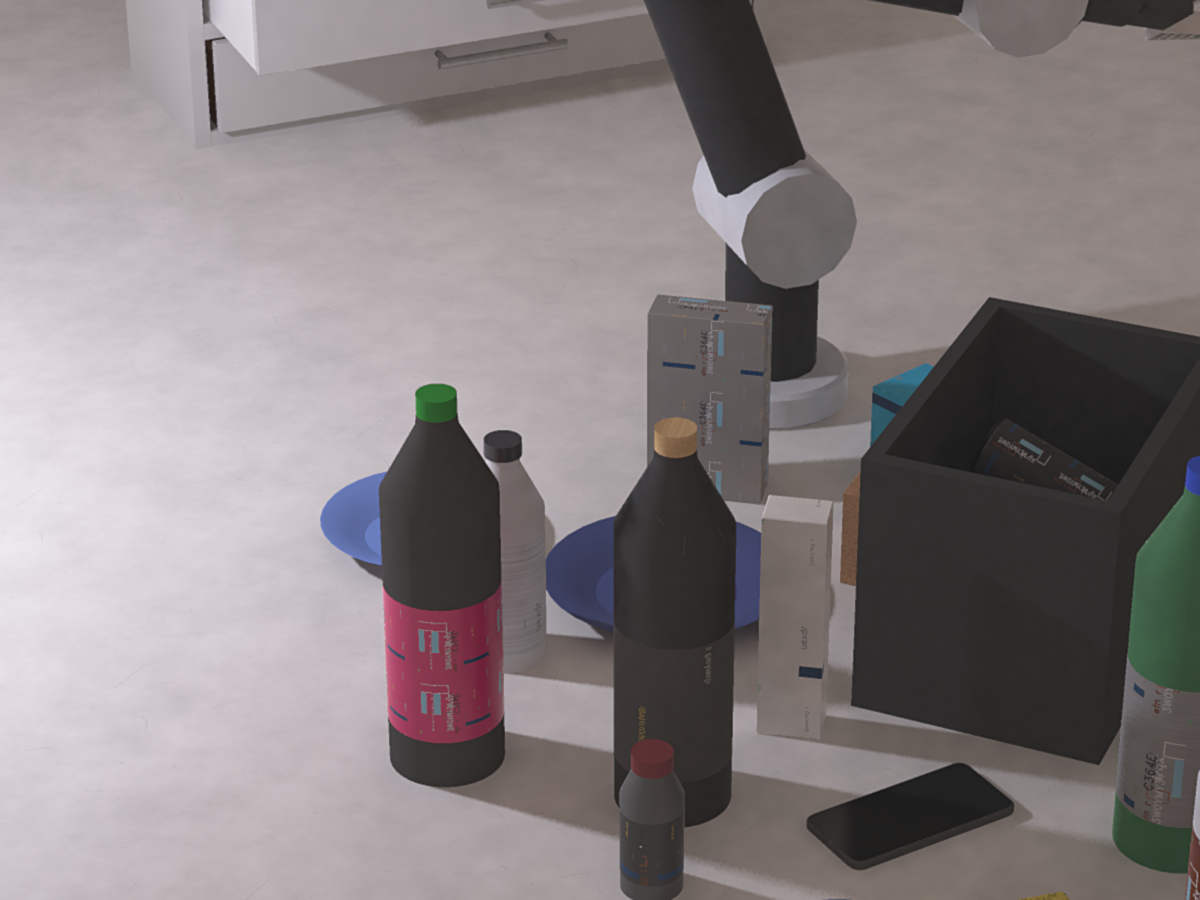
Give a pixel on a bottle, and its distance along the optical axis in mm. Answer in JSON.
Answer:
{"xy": [652, 825], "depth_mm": 2280}

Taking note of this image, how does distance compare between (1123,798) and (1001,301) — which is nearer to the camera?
(1123,798)

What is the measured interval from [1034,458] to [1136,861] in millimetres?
347

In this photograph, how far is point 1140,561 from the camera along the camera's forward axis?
2.265 meters

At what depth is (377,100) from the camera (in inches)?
139.17

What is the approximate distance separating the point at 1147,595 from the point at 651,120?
1.413 metres

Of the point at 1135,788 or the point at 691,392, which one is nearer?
the point at 1135,788

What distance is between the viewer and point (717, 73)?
2.772 metres

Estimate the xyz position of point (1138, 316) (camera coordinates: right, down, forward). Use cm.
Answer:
(51.7, -12.8, 312.8)

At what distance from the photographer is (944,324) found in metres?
3.114

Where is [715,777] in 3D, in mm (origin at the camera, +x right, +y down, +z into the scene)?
(85, 240, 2386)

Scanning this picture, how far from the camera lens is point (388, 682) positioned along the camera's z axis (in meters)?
2.429

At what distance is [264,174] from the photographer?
11.248 feet

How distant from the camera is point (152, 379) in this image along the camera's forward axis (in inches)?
118.92

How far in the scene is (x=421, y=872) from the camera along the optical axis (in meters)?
2.346

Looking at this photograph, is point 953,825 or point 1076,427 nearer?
point 953,825

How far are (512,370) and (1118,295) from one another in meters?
0.606

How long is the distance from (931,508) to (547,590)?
0.373 metres
